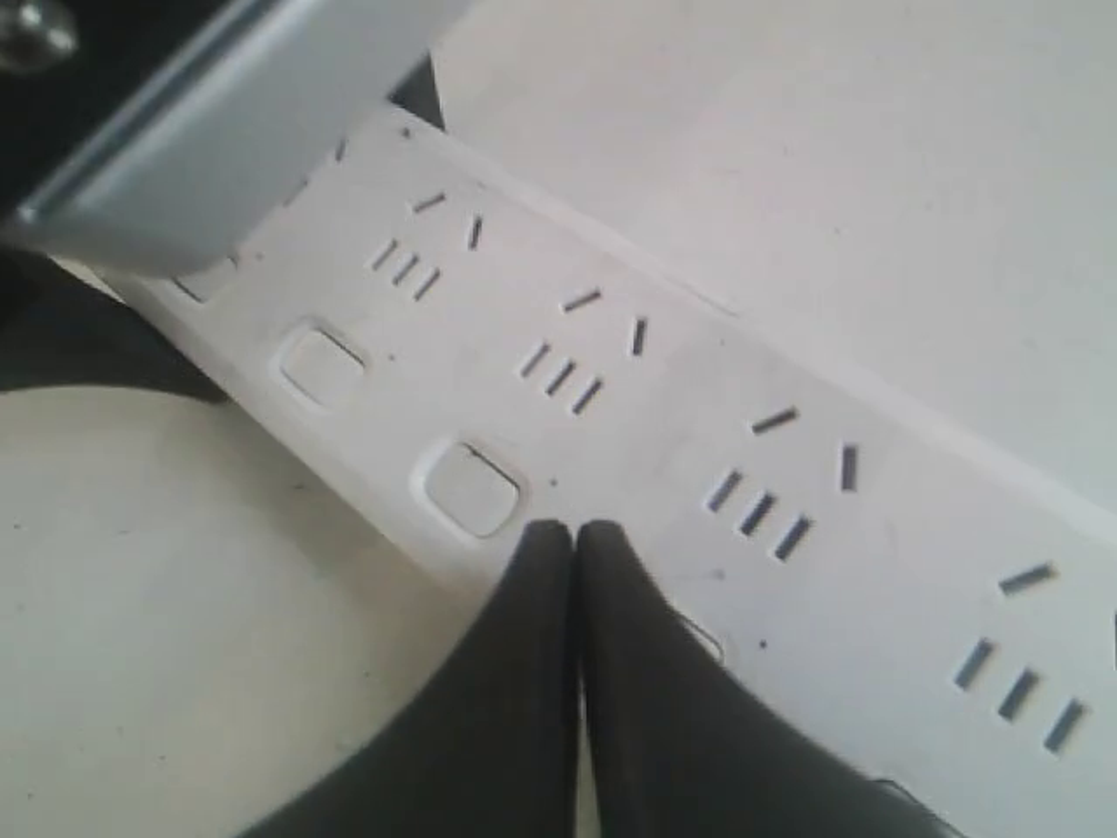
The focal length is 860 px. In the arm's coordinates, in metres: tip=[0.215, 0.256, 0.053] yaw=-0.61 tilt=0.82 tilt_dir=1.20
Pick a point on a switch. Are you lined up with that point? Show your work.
Switch: pixel (472, 484)
Spot straight below the gripper: (608, 649)
Offset right in the image ≈ -0.016 m
Offset up in the image ≈ 0.021 m
Image right, in the arm's axes = (cos(yaw), sin(yaw)) = (cos(-0.61), sin(-0.61)) = (0.820, -0.573)
Image up, in the arm's axes = (-sin(yaw), cos(yaw)) = (0.573, 0.820)
Move = offset right · image right + offset up · image up = -0.016 · (0.820, -0.573) + 0.021 · (0.573, 0.820) = (-0.001, 0.026) m
New position = tip + move = (0.215, 0.256) + (-0.001, 0.026) = (0.214, 0.282) m
Length of the move = √((-0.001)² + 0.026²) = 0.026 m
Lined up (within 0.02 m)? 0.026 ≥ 0.02, so no
